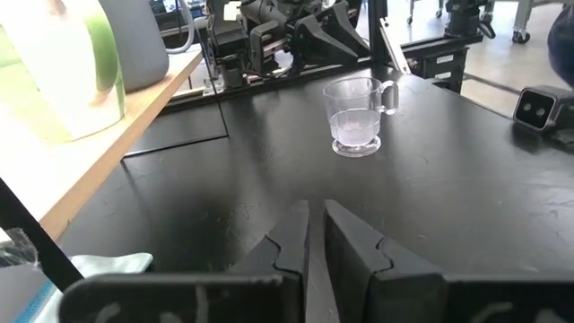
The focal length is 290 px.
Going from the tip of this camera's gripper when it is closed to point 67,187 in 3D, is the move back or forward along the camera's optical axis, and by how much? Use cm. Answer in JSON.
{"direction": "forward", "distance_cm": 2.8}

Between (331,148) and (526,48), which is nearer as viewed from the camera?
(331,148)

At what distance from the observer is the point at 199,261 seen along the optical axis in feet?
0.89

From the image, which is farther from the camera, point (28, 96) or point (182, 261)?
point (182, 261)

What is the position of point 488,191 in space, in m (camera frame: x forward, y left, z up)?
(0.282, -0.195, -0.026)

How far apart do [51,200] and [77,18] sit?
0.09m

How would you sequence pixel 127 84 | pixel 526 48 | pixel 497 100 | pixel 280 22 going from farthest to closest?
pixel 526 48, pixel 497 100, pixel 280 22, pixel 127 84

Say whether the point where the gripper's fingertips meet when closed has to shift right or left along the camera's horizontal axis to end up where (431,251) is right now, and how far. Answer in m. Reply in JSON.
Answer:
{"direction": "right", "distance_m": 0.106}

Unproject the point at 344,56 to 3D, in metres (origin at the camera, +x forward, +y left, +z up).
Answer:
(0.333, -0.064, 0.124)

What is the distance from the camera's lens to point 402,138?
39.4cm

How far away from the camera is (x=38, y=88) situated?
0.506 feet

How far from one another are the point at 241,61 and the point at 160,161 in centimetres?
33.0

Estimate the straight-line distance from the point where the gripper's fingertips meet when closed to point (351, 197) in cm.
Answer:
21.0

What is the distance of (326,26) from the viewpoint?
0.36 metres

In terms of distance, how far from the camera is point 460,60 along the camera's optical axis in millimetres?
749

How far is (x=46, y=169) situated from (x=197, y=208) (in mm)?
193

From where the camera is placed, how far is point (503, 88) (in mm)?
2393

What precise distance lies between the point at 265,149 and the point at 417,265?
384 mm

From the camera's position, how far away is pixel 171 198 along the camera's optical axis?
0.37 meters

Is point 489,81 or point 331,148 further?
point 489,81

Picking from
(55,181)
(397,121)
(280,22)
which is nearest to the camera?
(55,181)

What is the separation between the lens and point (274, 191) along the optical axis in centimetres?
34.5

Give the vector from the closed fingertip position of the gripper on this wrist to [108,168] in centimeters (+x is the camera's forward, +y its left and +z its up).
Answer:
(5.2, 11.2, 1.7)

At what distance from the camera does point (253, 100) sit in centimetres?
63.7

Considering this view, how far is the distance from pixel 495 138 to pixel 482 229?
0.17 m

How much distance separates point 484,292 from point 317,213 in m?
0.27

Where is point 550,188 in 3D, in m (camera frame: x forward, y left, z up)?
(0.270, -0.245, -0.023)
